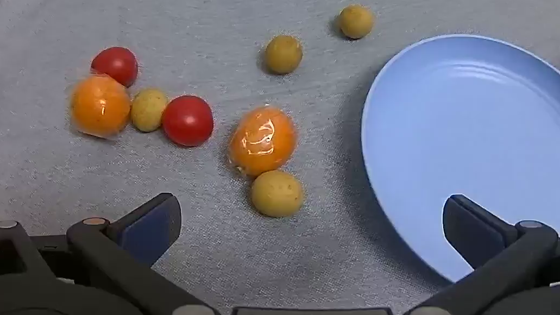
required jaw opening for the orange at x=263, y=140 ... 35 millimeters
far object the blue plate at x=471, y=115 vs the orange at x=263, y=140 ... the blue plate
